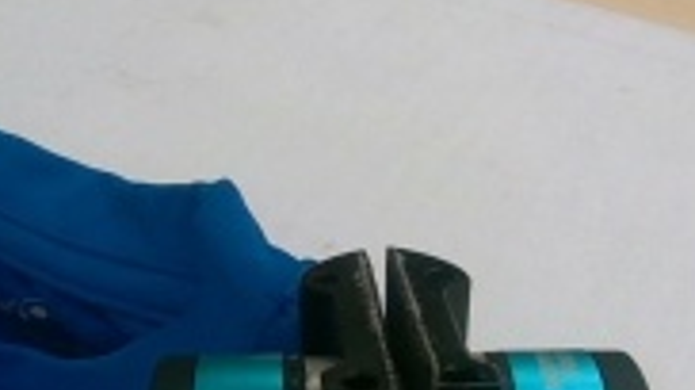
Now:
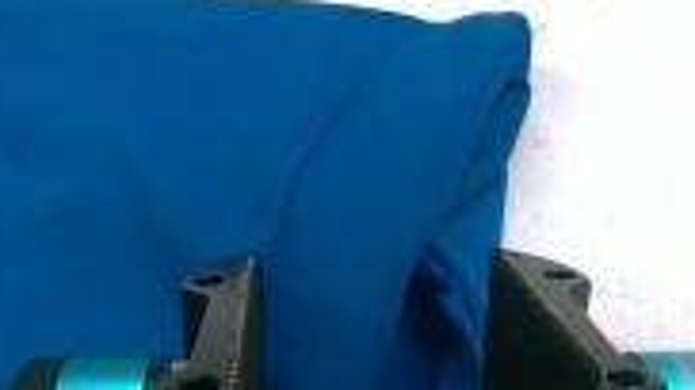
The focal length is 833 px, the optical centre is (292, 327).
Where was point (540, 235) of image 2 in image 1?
out of view
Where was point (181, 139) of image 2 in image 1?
out of view
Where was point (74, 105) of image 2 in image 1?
out of view
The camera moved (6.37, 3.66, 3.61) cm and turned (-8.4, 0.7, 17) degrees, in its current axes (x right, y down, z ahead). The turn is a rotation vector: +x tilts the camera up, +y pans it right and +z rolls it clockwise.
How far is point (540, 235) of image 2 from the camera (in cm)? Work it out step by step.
In image 1: out of view, so can't triangulate
Depth by eye ≈ 13.9 cm
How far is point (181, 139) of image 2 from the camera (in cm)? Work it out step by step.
In image 1: out of view, so can't triangulate
Depth by eye ≈ 15.5 cm
